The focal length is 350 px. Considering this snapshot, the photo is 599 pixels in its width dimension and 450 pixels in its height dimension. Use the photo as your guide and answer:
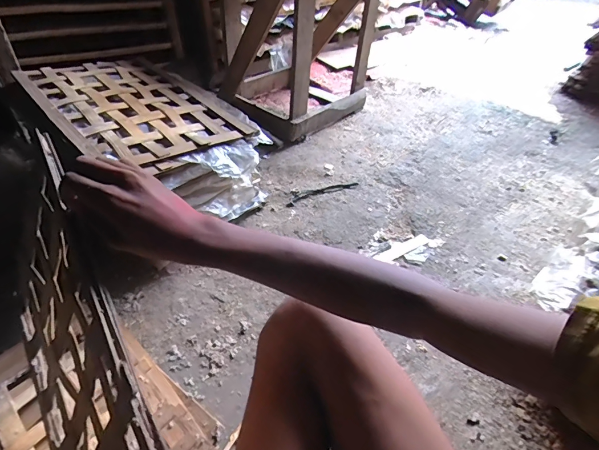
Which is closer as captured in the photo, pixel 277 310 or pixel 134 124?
pixel 277 310

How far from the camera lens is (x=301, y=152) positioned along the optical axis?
49.86 inches

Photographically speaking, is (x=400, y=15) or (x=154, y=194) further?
(x=400, y=15)

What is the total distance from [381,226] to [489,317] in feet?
2.181

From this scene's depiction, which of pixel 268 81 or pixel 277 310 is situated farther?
pixel 268 81

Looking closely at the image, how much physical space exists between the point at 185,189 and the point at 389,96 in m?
1.238

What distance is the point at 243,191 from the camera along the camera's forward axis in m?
0.882

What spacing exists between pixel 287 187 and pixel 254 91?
0.671 metres

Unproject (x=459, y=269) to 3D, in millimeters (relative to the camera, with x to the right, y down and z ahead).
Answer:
(382, 107, 846)

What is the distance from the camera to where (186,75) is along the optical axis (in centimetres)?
154.1

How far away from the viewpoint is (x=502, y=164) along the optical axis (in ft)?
4.091

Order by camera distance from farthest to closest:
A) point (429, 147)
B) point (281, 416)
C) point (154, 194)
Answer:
point (429, 147)
point (281, 416)
point (154, 194)

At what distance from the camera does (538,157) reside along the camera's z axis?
1302 millimetres

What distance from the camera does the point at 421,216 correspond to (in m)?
0.989

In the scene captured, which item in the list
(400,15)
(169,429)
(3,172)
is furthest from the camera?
(400,15)

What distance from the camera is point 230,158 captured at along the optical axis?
0.763m

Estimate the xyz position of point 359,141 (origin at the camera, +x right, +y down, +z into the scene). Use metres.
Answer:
(0.226, -0.314, 1.331)

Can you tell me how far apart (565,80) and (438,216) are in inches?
63.39

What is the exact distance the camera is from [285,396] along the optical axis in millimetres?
451

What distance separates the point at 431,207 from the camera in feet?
3.337

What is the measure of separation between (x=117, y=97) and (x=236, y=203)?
0.371 metres

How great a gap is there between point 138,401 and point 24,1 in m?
1.546

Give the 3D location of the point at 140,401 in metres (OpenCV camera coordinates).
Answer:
(-0.123, 0.136, 0.274)
